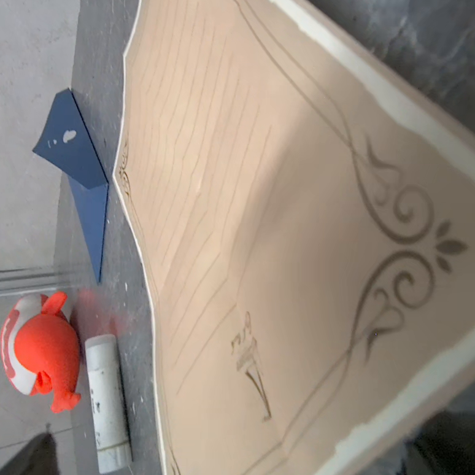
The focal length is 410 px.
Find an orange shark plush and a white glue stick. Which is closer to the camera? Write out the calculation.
Orange shark plush: at (41, 344), depth ≈ 52.3 cm
White glue stick: at (102, 359), depth ≈ 34.1 cm
Compare the depths: 34.1 < 52.3
Closer: white glue stick
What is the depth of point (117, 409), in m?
0.331
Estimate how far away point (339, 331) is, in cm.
9.7
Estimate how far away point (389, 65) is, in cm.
9.9
